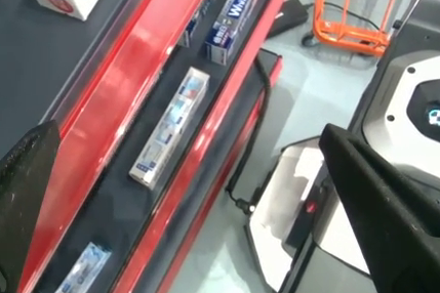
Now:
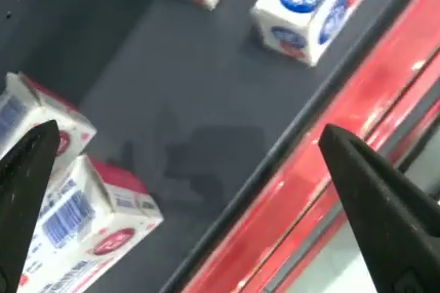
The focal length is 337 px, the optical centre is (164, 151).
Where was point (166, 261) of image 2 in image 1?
out of view
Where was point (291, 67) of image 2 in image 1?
[64, 21]
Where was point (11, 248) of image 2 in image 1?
on the gripper
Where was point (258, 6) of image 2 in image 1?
out of view
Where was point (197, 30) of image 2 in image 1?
out of view
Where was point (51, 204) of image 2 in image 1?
out of view
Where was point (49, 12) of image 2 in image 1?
out of view
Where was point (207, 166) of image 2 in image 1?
out of view
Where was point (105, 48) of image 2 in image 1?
out of view
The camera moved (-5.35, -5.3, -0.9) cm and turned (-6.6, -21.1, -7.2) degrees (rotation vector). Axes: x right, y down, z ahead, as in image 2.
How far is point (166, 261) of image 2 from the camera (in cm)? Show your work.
Match in image 1: out of view, so can't triangulate
Depth: about 21.6 cm
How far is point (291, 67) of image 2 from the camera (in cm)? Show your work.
Match in image 1: (64, 21)
Lens distortion: small
Without the rotation = (64, 21) rotated by (6.6, 21.1, 7.2) degrees = (209, -25)
Parallax in y = -25 - 67 = -92 px
Pixels from centre = -25 - 151 = -176 px
Depth = (focal length * move down - pixels from centre * move ahead) / parallax = (337 * (-5.3) - (-176) * (-0.9)) / (-92) = (-1786.1 - 158.4) / (-92) = -1944.5 / (-92) = 21.1 cm
